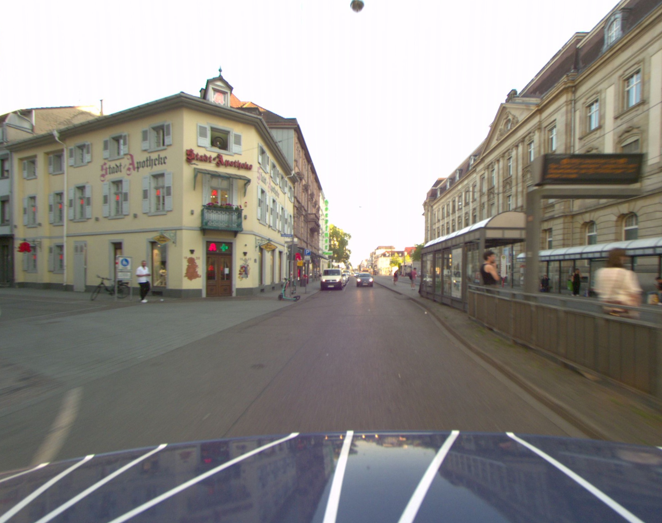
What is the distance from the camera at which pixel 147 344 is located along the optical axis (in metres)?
7.45

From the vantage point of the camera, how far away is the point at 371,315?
37.7 feet

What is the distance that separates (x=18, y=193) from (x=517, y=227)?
32157mm

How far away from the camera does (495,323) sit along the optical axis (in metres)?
6.20

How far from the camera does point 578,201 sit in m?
4.71

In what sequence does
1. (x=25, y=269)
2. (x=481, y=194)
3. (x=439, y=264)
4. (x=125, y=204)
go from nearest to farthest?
1. (x=439, y=264)
2. (x=125, y=204)
3. (x=25, y=269)
4. (x=481, y=194)

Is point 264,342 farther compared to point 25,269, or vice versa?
point 25,269

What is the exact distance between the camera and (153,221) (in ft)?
58.1

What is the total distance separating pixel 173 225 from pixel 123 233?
3.15 meters

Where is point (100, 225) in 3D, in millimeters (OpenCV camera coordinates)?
(-13672, -2106, 19724)

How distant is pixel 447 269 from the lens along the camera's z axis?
38.1ft

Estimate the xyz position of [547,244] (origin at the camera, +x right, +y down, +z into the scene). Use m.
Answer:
(20.21, -1.54, 27.69)

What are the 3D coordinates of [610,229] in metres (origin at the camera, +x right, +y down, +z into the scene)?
(19.95, -2.23, 20.98)

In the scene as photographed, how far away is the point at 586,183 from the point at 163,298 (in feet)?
60.2

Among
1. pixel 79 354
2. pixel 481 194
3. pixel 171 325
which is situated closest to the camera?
pixel 79 354

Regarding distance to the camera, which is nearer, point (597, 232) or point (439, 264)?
point (439, 264)

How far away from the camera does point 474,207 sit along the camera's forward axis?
46719 mm

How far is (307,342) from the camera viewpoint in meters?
7.32

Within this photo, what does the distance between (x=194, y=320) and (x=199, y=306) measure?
4.29 meters

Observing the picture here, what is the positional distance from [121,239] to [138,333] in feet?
42.1

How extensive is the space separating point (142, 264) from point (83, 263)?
8865 mm

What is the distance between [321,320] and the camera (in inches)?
414

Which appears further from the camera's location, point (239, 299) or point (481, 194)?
point (481, 194)
